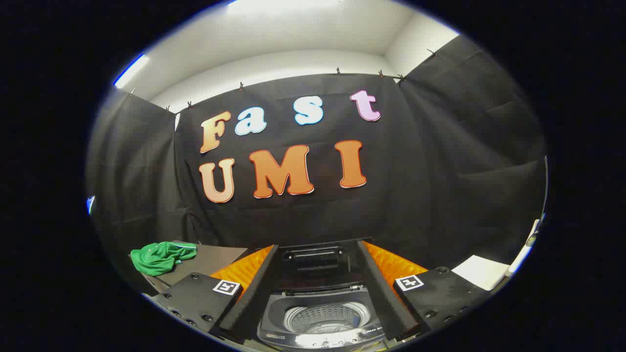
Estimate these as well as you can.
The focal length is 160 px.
How far does the camera sit from the grey table at (x=220, y=259)?
Answer:
Approx. 36.9 centimetres.
For this image, is point (x=377, y=127) less than 52 centimetres away from the camera?
Answer:
No.
Please verify whether the lens is less than 51 centimetres from point (x=424, y=94).
Answer:
No.
Estimate the camera's range to point (x=419, y=212).
Answer:
Approx. 91.8 centimetres.
